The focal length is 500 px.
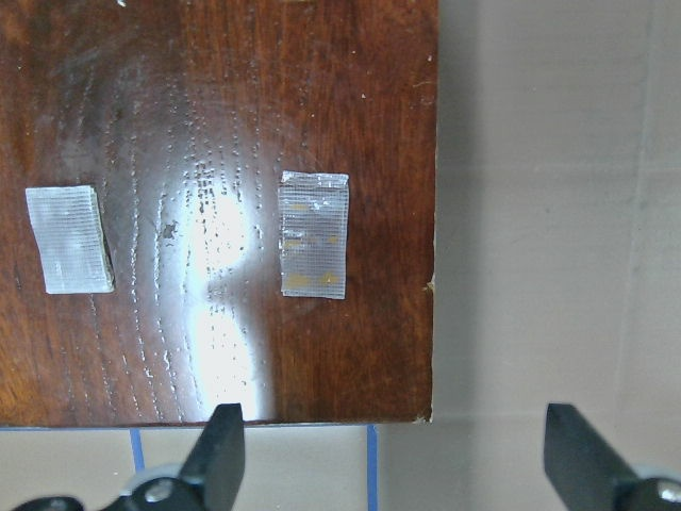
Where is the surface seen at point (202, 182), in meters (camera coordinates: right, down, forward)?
(-0.068, -0.034, 0.232)

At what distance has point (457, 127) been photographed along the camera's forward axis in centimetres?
42.5

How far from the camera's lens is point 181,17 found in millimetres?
216

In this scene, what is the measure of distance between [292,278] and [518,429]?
0.36 metres

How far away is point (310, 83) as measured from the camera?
0.22 m

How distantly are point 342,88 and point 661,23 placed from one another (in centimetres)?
33.3

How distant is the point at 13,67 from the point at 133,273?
0.10 m

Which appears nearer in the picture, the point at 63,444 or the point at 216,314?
the point at 216,314

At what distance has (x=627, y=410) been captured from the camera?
19.52 inches

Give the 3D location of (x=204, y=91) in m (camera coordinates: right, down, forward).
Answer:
(-0.065, -0.073, 0.223)

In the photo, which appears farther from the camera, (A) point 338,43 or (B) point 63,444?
(B) point 63,444

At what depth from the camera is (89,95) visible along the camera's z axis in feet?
0.73

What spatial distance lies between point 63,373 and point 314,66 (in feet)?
0.65

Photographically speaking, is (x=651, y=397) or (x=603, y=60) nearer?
(x=603, y=60)

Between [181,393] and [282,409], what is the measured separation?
0.05 metres

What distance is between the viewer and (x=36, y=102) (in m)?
0.23

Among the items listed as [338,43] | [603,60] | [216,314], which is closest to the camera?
[338,43]

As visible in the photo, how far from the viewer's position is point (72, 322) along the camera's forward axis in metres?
0.25

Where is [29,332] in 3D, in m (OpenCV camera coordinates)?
(-0.161, 0.039, 0.250)

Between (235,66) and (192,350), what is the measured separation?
0.455ft

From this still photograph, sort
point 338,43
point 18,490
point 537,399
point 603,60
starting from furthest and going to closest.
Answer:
point 18,490 > point 537,399 > point 603,60 > point 338,43

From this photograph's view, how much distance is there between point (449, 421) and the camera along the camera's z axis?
1.625ft

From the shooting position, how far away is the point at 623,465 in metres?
0.11
